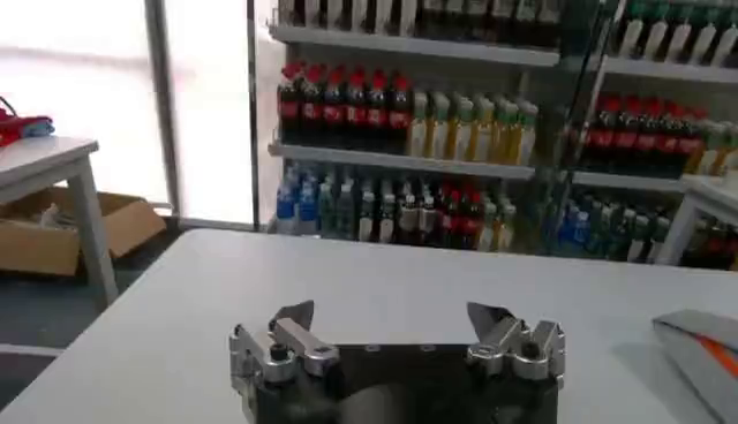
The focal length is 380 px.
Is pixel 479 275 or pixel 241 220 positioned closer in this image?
pixel 479 275

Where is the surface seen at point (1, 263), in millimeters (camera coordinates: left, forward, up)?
(1551, 1594, -195)

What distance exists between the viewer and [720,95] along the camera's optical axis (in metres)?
1.52

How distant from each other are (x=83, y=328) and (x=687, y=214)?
2.10 metres

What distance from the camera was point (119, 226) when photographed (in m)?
1.71

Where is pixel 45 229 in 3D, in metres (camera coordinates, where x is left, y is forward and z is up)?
(1.349, 1.568, -0.053)

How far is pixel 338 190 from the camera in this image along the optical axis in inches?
52.78

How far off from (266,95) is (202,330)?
1483 mm

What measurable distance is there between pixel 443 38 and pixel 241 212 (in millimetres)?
1402

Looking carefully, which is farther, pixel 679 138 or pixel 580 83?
pixel 679 138

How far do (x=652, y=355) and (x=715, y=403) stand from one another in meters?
0.06

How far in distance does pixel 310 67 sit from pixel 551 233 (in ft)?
3.31

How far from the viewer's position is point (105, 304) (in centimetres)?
105.1

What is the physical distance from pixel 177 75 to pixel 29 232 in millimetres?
922

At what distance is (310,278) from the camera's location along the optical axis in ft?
1.47

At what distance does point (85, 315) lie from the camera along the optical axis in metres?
1.49

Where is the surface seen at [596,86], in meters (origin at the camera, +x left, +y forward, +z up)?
(-0.638, 1.064, 0.367)

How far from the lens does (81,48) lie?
1.79 meters

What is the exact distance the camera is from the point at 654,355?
14.91 inches

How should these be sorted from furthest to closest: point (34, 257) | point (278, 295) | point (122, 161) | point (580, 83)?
point (122, 161) > point (34, 257) > point (580, 83) > point (278, 295)

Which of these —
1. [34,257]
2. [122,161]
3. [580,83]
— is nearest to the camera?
[580,83]

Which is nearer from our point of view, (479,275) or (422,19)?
(479,275)

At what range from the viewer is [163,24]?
1.71 meters
